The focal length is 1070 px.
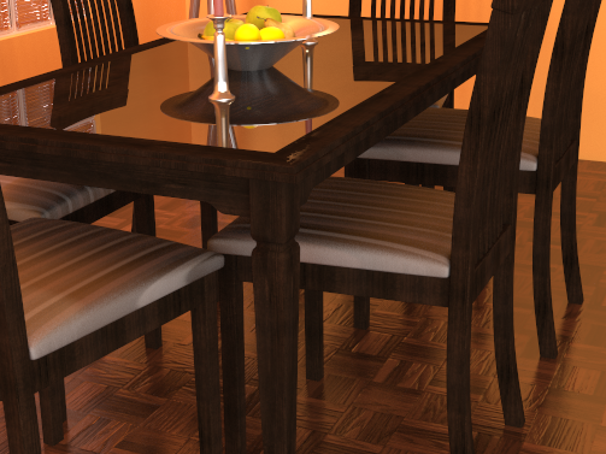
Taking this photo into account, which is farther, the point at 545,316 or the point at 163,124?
the point at 545,316

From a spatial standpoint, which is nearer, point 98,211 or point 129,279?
point 129,279

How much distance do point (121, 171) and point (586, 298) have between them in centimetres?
128

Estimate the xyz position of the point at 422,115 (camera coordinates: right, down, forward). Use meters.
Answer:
(0.25, -0.24, 2.28)

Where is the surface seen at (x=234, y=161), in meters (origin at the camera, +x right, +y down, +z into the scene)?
(-0.09, -0.08, 1.38)

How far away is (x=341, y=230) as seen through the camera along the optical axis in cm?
159

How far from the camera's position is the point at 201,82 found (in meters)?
1.85

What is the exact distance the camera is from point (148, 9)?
11.9 feet

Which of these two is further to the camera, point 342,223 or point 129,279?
point 342,223

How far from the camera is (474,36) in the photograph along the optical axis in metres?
2.26

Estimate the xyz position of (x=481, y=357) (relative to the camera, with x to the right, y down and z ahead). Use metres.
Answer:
(0.35, 0.26, 2.12)

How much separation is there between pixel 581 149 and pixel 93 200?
2.03 m

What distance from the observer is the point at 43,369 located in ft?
4.31

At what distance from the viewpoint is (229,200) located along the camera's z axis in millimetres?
1447

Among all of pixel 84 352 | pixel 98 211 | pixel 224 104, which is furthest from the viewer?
pixel 98 211

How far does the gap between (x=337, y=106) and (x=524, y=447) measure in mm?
656

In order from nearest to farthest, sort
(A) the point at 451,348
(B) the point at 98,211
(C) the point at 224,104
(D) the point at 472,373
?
(A) the point at 451,348 → (C) the point at 224,104 → (B) the point at 98,211 → (D) the point at 472,373

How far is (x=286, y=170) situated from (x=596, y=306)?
1224 mm

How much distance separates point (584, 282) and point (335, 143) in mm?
1205

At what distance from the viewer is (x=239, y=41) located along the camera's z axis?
1.81 metres

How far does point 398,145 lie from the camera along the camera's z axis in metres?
2.09

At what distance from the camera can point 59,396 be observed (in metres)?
1.81

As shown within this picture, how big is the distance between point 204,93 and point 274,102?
5.6 inches
